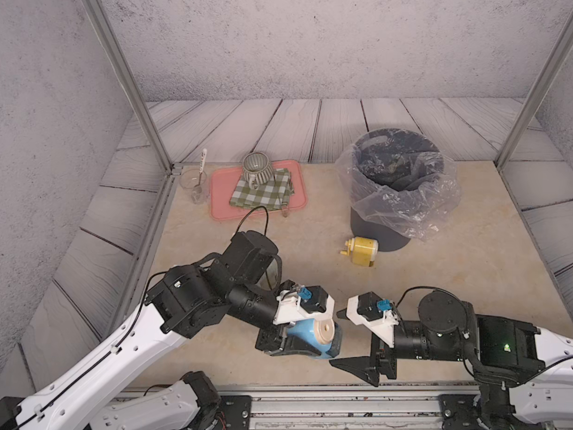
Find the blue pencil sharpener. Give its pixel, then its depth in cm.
(320, 333), 55.6 cm
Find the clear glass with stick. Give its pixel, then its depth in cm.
(195, 179), 112.6 cm
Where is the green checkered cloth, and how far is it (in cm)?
(276, 193), 112.7 cm
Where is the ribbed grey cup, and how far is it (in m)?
(258, 171), 1.112 m
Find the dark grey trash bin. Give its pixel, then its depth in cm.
(395, 173), 97.4 cm
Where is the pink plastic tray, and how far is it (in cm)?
(224, 180), 118.8 cm
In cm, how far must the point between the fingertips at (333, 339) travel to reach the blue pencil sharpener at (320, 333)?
5.3
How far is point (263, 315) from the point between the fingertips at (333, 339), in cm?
14.3
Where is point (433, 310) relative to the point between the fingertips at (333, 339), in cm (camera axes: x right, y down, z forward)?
12.9, -8.9, -11.7
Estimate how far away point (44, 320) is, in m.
0.709
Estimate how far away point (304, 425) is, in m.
0.738
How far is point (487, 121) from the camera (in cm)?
114.4
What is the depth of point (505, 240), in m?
1.036
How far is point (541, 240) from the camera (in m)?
1.069
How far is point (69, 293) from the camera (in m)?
0.777
